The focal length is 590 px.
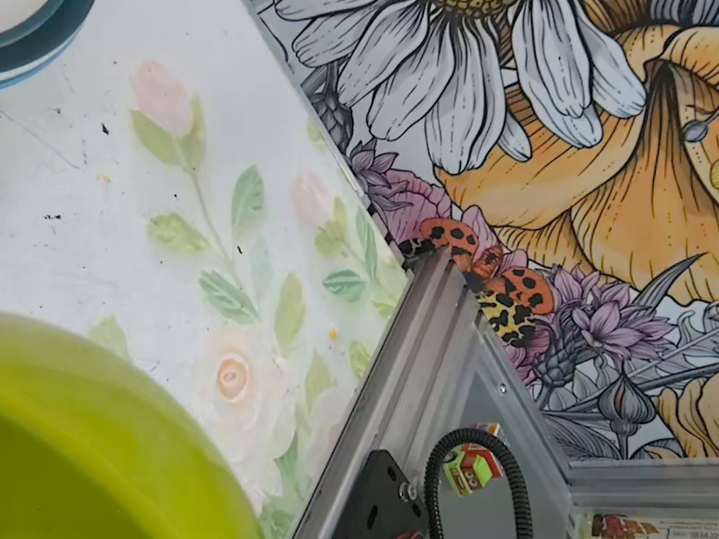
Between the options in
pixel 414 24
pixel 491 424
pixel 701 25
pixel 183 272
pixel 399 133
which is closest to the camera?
pixel 183 272

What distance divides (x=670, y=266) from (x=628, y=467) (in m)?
0.235

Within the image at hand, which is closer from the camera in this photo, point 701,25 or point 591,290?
point 701,25

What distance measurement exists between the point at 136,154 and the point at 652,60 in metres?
0.353

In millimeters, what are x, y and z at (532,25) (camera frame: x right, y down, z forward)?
(122, -166, 446)

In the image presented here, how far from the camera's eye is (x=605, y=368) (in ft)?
1.966

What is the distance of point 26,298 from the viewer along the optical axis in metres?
0.252

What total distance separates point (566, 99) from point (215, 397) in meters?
0.333

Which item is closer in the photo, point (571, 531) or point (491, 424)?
point (491, 424)

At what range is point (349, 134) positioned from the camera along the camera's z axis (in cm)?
54.8

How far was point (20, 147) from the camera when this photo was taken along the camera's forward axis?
0.264 metres

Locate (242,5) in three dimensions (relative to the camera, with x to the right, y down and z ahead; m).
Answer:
(-0.087, -0.181, 0.420)

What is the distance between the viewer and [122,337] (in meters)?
0.286

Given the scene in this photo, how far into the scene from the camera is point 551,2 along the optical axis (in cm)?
43.3

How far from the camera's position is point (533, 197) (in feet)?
1.716

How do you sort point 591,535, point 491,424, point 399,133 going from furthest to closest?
point 591,535 > point 491,424 > point 399,133

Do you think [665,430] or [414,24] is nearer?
[414,24]

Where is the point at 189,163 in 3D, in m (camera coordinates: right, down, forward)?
(-0.105, -0.061, 0.348)

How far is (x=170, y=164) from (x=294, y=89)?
0.148 meters

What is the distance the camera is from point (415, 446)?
46.5 cm

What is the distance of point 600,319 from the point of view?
57.0 cm

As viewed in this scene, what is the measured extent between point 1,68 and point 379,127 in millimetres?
354

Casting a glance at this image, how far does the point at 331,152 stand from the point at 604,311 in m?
0.283
